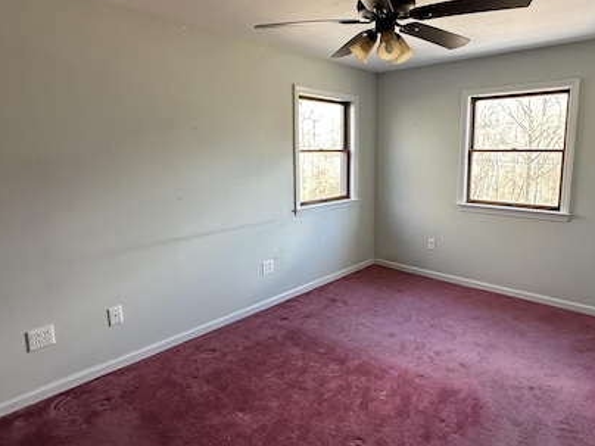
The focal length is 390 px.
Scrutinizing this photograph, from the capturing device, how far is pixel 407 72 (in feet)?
13.9

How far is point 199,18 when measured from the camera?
269cm

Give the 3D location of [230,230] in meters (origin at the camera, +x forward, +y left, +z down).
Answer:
(3.34, 0.54, 0.05)

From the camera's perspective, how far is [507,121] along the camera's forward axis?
12.0 feet

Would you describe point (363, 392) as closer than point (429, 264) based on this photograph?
Yes

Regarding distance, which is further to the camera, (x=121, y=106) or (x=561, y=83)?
(x=561, y=83)

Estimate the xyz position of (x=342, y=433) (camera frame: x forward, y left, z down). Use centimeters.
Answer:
(211, -25, 109)

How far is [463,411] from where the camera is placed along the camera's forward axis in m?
2.22

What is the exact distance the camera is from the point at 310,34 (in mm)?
2993

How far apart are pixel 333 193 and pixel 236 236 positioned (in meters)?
1.44

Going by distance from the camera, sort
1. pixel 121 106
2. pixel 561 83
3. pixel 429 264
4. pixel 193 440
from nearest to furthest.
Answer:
pixel 193 440, pixel 121 106, pixel 561 83, pixel 429 264

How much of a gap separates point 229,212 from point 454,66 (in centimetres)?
271

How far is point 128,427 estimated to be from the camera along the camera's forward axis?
7.41 feet

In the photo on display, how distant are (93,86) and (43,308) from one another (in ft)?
4.48

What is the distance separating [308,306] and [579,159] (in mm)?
2744

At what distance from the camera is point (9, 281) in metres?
2.33

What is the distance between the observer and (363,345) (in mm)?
3010

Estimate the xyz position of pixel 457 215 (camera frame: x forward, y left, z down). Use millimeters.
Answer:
(4086, -1725, -89)

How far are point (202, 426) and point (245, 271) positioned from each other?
1.44 meters

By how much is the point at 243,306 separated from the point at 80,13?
8.02 feet

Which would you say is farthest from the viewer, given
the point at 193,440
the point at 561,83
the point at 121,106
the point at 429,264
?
the point at 429,264

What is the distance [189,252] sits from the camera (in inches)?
122
